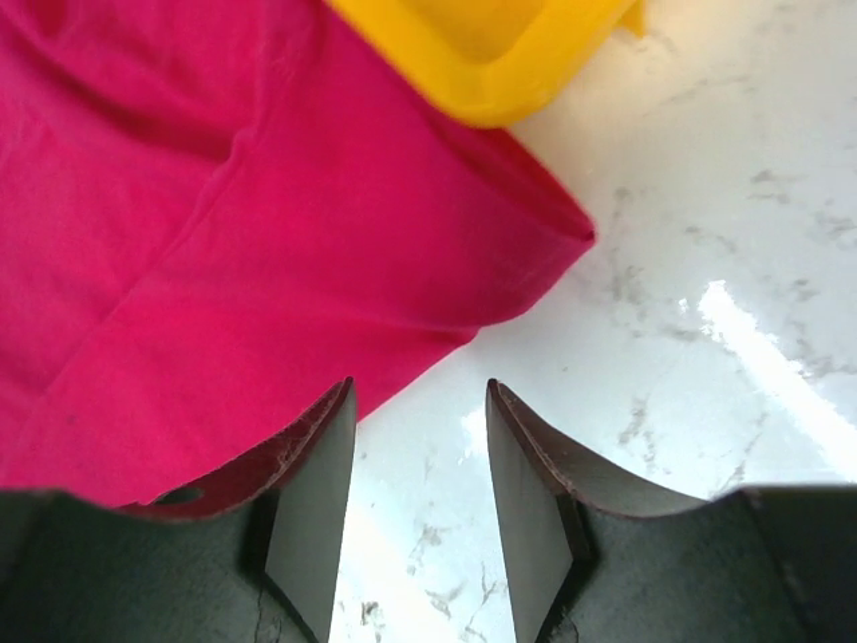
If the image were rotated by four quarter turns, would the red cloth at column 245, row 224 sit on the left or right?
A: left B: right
A
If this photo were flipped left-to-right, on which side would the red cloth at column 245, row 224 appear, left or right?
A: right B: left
A
